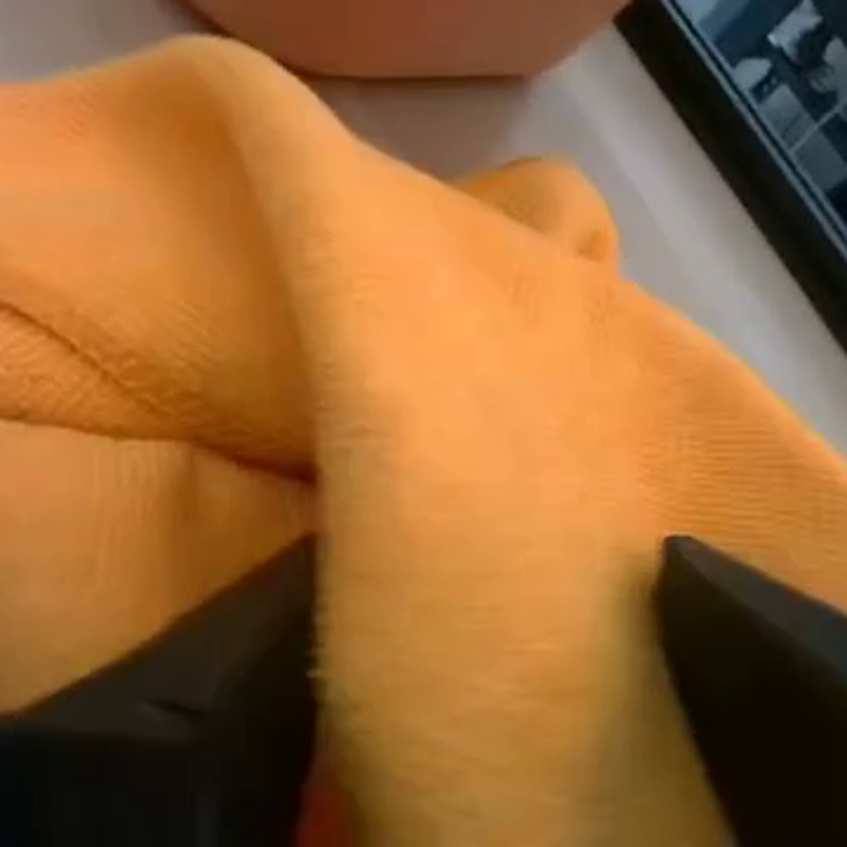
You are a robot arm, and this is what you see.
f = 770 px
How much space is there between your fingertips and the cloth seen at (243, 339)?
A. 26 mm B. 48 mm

B. 48 mm

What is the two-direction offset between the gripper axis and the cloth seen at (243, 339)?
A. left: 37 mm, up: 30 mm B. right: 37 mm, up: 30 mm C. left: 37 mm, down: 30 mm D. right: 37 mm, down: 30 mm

A. left: 37 mm, up: 30 mm

